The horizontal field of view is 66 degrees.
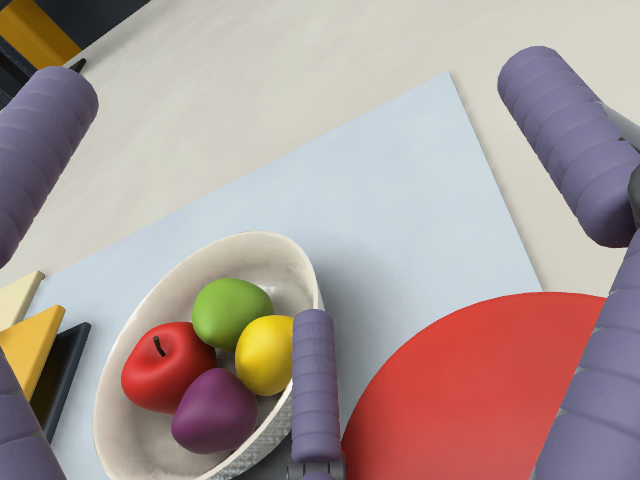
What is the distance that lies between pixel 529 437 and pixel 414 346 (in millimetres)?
42

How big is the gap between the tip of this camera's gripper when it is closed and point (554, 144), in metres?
0.062

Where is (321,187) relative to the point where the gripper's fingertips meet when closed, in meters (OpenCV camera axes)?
(0.005, -0.024, 0.236)

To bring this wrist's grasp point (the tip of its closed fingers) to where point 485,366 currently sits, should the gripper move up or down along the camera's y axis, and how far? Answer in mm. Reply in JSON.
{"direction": "down", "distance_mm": 50}

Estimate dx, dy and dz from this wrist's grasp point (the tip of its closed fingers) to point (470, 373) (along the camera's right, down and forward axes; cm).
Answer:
(4.6, 5.2, 1.0)

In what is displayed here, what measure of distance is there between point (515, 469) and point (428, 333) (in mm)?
46

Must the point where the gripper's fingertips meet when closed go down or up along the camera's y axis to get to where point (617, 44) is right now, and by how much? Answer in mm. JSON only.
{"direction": "up", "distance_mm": 104}

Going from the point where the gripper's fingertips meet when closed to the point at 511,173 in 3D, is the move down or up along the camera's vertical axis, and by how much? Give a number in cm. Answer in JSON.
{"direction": "up", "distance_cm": 2.4}

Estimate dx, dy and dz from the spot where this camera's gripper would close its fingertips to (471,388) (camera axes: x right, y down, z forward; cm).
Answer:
(4.6, 5.5, 0.7)

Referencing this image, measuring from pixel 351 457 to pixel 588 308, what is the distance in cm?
7.8

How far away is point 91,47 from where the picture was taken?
1.258 m

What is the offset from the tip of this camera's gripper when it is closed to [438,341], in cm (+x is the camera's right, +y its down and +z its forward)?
(4.0, 4.5, 2.1)

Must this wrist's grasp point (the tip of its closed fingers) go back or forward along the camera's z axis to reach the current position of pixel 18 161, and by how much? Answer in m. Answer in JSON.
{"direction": "back", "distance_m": 0.047}

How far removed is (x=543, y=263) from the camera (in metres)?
0.238

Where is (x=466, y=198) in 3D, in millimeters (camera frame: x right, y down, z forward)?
(84, -24, 284)

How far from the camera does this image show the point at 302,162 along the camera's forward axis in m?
0.400

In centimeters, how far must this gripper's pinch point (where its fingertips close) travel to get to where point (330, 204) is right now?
21.9

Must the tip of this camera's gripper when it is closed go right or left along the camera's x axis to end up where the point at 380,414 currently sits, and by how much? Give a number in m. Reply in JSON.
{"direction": "right", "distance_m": 0.022}

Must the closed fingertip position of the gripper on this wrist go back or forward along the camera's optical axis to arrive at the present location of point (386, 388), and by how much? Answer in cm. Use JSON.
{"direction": "forward", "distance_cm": 2.1}

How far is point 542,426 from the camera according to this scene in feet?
0.399
